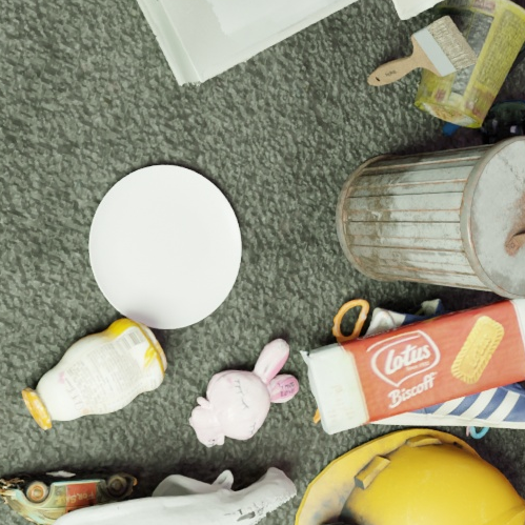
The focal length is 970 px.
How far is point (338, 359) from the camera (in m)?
0.895
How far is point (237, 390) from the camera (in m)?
0.824
